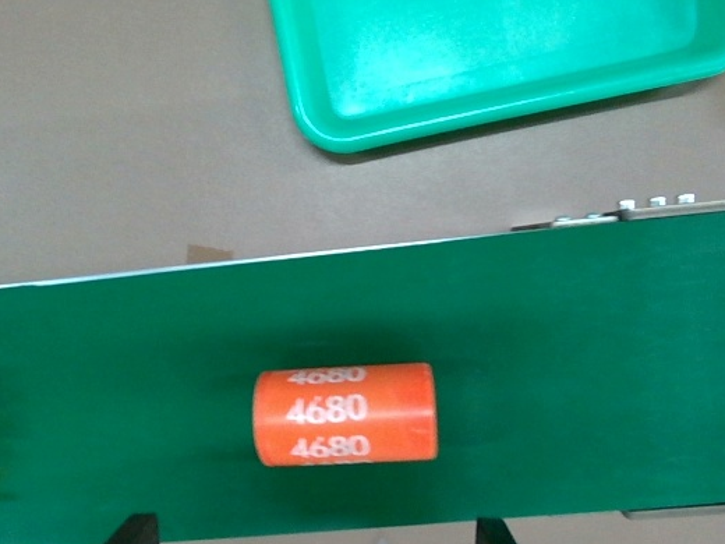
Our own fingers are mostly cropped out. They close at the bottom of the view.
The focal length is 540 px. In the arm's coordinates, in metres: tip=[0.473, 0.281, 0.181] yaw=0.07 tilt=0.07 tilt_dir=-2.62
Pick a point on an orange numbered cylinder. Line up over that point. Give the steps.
Orange numbered cylinder: at (345, 413)
Spot straight below the gripper: (355, 385)
Offset right in the picture ~ 0.006 m
Offset up in the picture ~ 0.029 m (measured in the arm's xy plane; from this camera angle, the point appears below the landing spot)
Picture right, in the arm's axes = (cos(yaw), sin(yaw)) = (cos(0.07), sin(0.07)) = (0.998, 0.070)
Picture up, in the arm's axes = (-sin(yaw), cos(yaw)) = (-0.070, 0.998)
Move = offset right * picture right + offset up * picture up = 0.006 * (0.998, 0.070) + 0.029 * (-0.070, 0.998) = (0.004, 0.029) m
Goal = tip + move = (0.473, 0.281) + (0.004, 0.029) = (0.477, 0.310) m
Length of the move = sqrt(0.004**2 + 0.029**2) = 0.029 m
Lined up before the move (within 0.02 m)? 0.029 >= 0.02, so no
